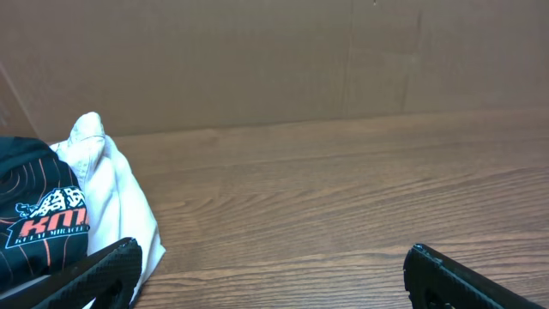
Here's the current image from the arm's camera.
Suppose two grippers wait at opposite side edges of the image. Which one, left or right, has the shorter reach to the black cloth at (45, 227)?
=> left
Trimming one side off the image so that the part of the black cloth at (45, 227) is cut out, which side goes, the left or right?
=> left
